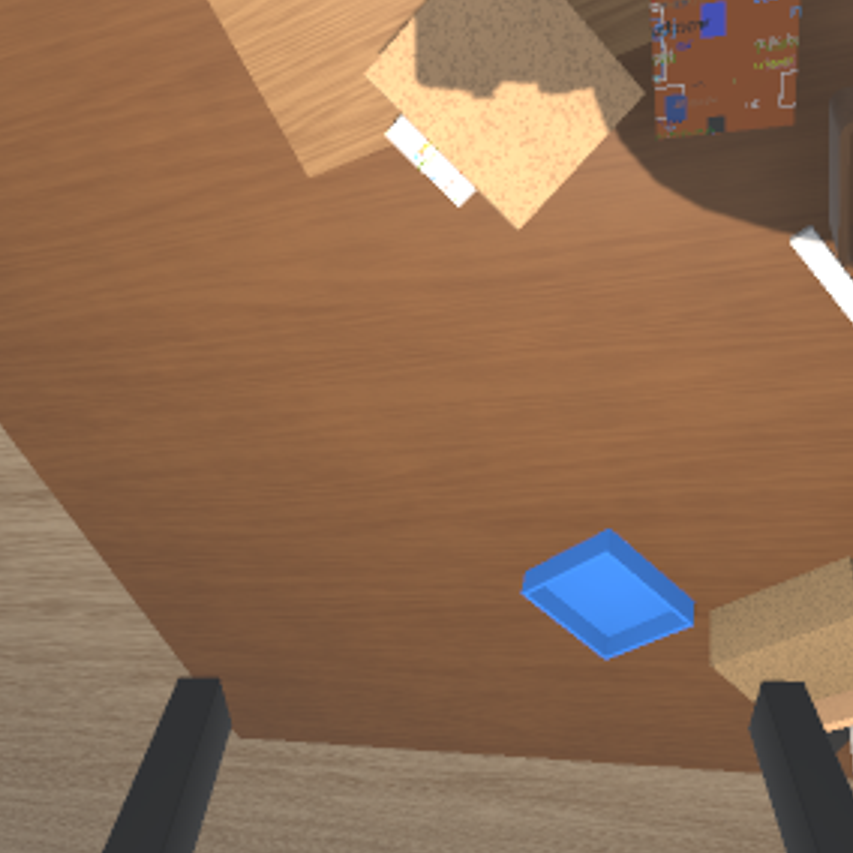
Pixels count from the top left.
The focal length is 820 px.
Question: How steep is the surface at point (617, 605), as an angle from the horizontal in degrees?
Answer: 0

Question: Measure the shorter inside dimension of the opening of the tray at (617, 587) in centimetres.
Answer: 8.5

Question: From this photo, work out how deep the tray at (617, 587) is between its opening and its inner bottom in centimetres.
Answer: 2.0

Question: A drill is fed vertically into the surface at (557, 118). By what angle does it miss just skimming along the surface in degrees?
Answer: 60

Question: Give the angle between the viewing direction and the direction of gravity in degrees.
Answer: 43

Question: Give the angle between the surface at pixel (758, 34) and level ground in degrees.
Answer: 0

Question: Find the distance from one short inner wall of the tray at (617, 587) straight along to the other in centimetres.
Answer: 9.5

